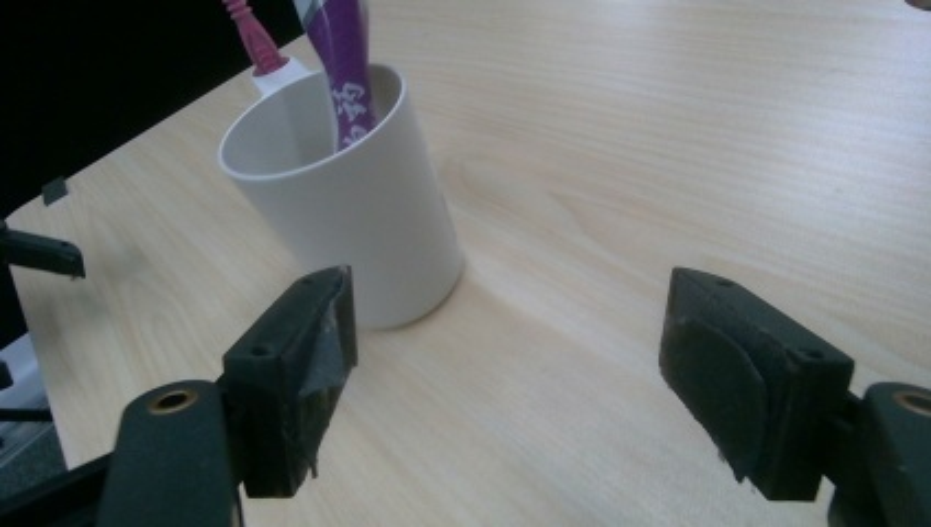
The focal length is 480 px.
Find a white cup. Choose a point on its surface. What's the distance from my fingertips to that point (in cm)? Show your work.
Where the fingertips would meet: at (502, 291), depth ≈ 11.2 cm
White cup: at (350, 203), depth ≈ 16.9 cm
Forward = object depth - fingertip depth = 16.9 - 11.2 = 5.7 cm
Right of the fingertips ≈ -4.9 cm
Down from the fingertips ≈ -2.8 cm
Total distance = sqrt(forward^2 + right^2 + down^2) = sqrt(5.7^2 + (-4.9)^2 + (-2.8)^2) = 8.0 cm
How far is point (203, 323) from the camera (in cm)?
26.5
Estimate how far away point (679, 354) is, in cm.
9.1
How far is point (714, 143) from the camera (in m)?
0.255
